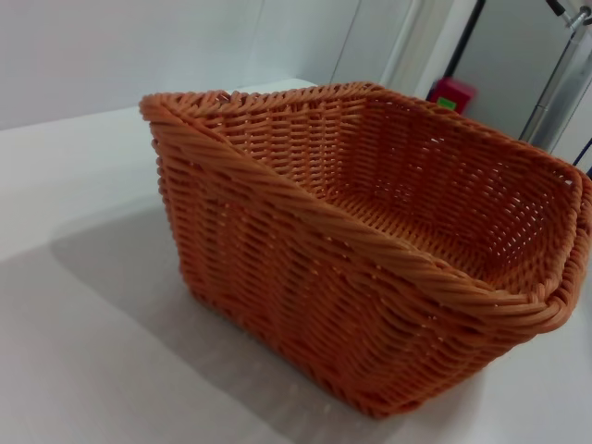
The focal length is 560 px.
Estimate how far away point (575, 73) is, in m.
3.14
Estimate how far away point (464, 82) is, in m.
3.27
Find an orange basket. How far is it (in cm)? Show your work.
Location: (306, 277)
Opposite edges: (156, 154), (558, 327)
Span in pixels = √((558 − 156)² + (327 − 154)²) = 438 px
True span ≈ 19.8 cm
Distance from the camera = focal length × true span ÷ span in pixels = 560 × 19.8 ÷ 438 = 25.3 cm
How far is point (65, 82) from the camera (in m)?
0.47
